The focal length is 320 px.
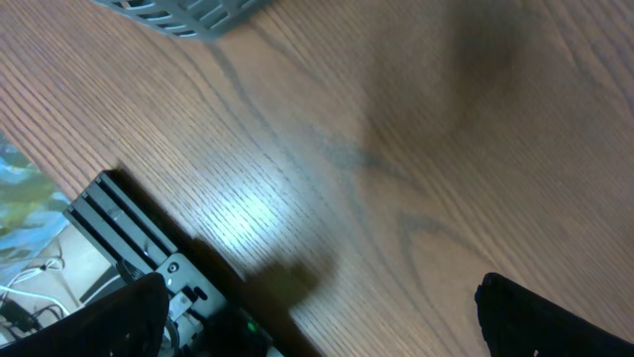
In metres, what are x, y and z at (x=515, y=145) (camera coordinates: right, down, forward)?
(0.188, -0.033, 0.306)

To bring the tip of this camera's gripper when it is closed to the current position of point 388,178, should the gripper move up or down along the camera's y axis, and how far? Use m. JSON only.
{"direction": "up", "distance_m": 0.035}

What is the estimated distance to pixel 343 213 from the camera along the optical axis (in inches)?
12.58

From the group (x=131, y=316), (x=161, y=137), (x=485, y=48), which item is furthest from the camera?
(x=161, y=137)

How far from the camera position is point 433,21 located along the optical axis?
30.2 cm

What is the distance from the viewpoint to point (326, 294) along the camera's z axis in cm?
32.6

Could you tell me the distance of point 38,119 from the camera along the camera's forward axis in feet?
1.079

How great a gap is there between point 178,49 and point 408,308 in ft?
1.135

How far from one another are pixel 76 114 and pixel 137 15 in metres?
0.161

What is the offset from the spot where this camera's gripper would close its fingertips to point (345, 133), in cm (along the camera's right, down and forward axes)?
(2.5, -7.8, 21.9)

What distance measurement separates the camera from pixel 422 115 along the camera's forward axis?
12.16 inches

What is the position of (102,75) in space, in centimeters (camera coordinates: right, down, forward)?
(-22.0, -10.4, 32.2)

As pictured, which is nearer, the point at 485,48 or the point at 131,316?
the point at 131,316

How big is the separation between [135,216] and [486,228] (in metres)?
0.345

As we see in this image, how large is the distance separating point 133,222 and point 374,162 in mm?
242

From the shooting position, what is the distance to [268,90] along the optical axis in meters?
0.315

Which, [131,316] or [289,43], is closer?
[131,316]

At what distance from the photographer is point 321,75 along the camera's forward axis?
1.021 ft

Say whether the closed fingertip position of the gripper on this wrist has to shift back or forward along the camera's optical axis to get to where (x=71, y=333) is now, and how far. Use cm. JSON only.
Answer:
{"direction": "back", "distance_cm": 3.4}

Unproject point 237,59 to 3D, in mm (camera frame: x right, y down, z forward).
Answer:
(-81, -118, 314)

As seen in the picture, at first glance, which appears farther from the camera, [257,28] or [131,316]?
[257,28]

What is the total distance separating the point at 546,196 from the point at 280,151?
262 millimetres

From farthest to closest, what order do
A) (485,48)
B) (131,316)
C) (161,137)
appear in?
(161,137)
(485,48)
(131,316)

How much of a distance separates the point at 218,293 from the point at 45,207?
211 mm

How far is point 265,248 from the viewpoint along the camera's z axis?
326 millimetres

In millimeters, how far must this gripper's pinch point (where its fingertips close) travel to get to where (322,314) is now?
255

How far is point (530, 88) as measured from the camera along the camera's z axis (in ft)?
0.992
